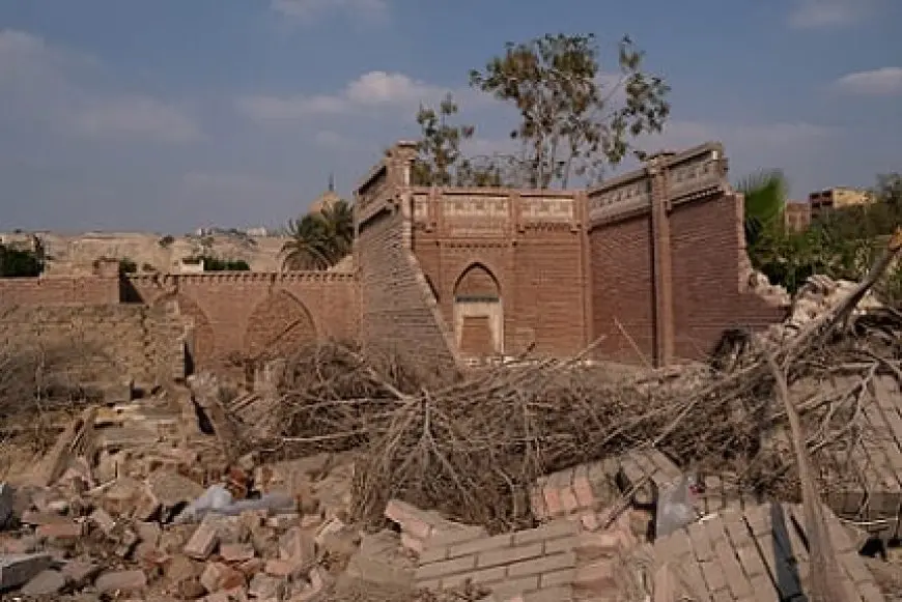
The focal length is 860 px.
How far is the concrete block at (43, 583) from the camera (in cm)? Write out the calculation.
Edges: (20, 589), (66, 580)
True span ≈ 35.9 cm
Apparent span = √((66 - 20)² + (589 - 580)²) = 47 px
Distance from the camera = focal length · true span / apparent span = 860 · 35.9 / 47 = 656.9 cm
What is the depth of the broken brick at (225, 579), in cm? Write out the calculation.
Edges: (199, 580), (242, 573)
True span ≈ 35.0 cm
Apparent span = √((242 - 199)² + (580 - 573)²) = 44 px
Distance from the camera = focal length · true span / apparent span = 860 · 35.0 / 44 = 684.1 cm
